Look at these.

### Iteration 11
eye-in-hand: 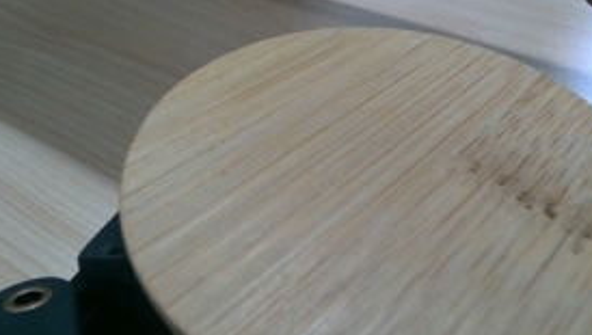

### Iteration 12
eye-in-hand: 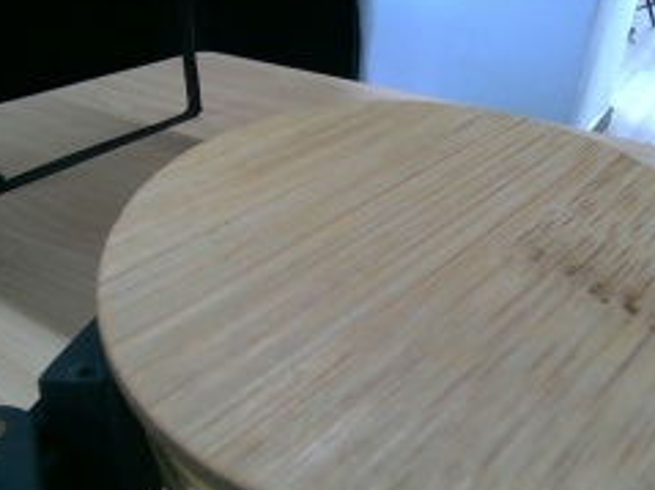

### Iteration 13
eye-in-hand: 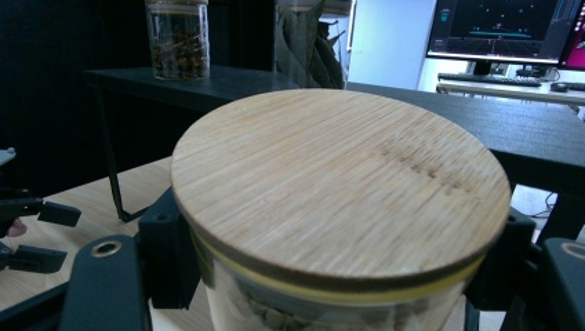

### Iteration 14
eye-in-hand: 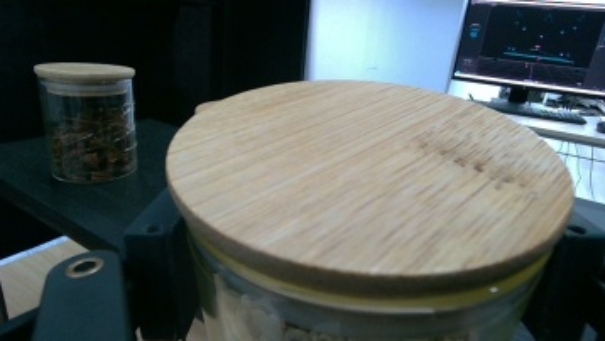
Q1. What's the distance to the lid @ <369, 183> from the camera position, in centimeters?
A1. 6.2 cm

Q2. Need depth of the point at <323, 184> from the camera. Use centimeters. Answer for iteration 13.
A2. 7.0 cm

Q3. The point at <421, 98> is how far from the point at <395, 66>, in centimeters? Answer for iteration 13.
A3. 155.1 cm

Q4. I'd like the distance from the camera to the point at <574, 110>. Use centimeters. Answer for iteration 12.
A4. 174.4 cm

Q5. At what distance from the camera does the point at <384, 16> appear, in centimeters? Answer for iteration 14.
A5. 166.5 cm

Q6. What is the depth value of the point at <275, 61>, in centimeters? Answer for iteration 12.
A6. 165.9 cm

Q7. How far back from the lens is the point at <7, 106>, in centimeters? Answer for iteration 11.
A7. 23.6 cm

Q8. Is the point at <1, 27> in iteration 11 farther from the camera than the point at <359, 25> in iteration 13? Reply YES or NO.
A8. NO

